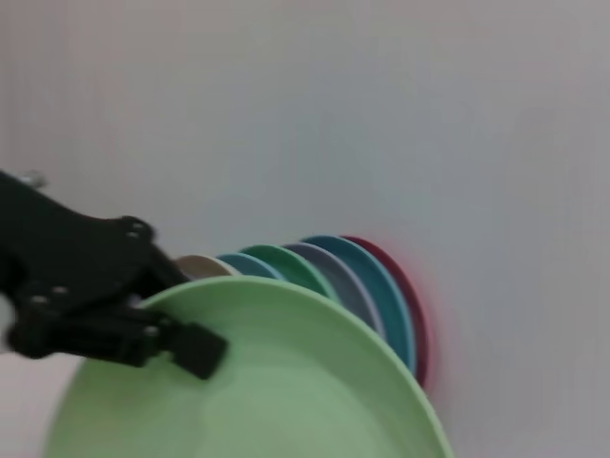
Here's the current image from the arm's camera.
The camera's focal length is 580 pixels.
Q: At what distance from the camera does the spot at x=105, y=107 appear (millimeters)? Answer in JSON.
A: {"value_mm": 823}
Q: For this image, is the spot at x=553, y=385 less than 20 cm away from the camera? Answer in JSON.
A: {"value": false}
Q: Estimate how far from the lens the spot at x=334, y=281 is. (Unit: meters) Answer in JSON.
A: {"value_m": 0.500}
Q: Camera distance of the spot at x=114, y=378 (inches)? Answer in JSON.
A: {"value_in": 12.4}
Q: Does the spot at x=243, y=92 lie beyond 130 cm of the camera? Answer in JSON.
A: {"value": false}
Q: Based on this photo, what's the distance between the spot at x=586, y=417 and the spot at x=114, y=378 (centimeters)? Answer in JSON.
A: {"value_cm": 33.1}
